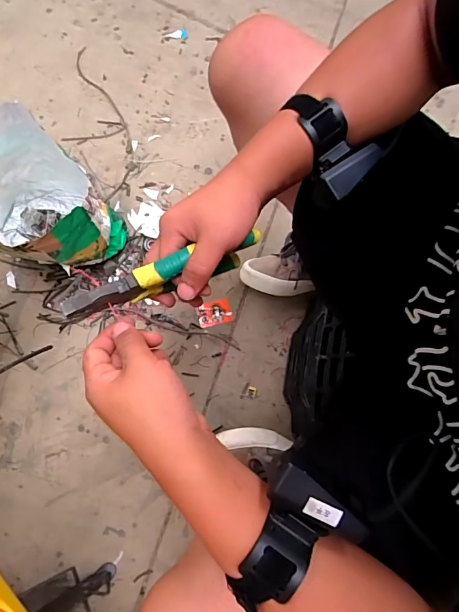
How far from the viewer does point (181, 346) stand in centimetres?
80.3

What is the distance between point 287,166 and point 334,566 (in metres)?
0.317

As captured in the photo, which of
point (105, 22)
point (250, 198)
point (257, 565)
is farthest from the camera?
point (105, 22)

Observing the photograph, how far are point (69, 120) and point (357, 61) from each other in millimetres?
768

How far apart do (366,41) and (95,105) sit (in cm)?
75.1

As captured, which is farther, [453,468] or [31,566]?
[31,566]

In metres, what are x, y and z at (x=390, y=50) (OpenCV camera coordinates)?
(0.136, -0.219, 0.370)

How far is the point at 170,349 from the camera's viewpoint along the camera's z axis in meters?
0.800

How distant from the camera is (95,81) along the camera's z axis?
96.3cm

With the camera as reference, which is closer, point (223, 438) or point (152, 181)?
point (223, 438)

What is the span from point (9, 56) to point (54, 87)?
14.6 centimetres

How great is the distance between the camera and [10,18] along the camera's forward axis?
3.274 ft

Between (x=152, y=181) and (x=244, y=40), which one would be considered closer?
(x=244, y=40)

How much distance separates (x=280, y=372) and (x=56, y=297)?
1.585ft

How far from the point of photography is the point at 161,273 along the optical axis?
345 millimetres

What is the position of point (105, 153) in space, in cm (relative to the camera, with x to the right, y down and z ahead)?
(-28.4, -34.6, 91.2)

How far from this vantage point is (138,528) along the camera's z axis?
2.309 feet

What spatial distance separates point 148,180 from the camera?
0.902 m

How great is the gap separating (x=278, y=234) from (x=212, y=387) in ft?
1.152

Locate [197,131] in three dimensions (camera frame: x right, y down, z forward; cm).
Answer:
(-7.7, -40.0, 94.5)

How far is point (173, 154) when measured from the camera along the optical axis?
3.040 ft

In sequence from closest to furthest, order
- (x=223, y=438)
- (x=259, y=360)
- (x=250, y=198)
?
1. (x=250, y=198)
2. (x=223, y=438)
3. (x=259, y=360)

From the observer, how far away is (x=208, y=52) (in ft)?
3.324
